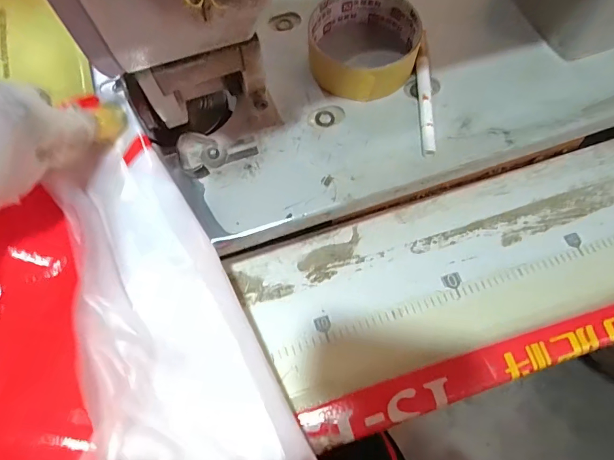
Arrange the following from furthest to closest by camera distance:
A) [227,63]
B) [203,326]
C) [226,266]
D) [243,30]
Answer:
[226,266] → [203,326] → [227,63] → [243,30]

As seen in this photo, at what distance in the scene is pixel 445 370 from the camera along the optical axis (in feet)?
0.906

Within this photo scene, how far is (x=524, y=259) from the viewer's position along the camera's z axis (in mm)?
308

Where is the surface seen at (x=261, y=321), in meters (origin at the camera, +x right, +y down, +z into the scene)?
(-0.033, 0.066, 0.294)

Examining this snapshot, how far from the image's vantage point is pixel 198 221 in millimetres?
267

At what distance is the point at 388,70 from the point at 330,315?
0.579ft

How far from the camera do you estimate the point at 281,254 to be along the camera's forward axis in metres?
0.313

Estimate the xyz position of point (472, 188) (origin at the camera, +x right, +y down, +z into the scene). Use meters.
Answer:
(0.135, -0.034, 0.334)

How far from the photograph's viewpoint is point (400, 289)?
0.985 feet

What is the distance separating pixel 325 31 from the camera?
1.071ft

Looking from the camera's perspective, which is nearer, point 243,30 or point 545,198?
point 243,30

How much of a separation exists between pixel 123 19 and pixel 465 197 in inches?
10.46

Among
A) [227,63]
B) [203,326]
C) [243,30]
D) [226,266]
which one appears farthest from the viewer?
[226,266]

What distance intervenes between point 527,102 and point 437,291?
150 mm

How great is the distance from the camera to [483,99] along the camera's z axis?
0.969 feet

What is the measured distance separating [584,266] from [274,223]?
9.15 inches

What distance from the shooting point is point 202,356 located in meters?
0.257

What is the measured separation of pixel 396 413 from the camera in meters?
0.267

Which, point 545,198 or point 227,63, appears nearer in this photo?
point 227,63

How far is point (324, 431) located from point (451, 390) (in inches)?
3.47

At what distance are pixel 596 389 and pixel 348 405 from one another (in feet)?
3.230

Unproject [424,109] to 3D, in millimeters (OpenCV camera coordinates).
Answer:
(83, -85, 289)

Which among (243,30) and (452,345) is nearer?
(243,30)
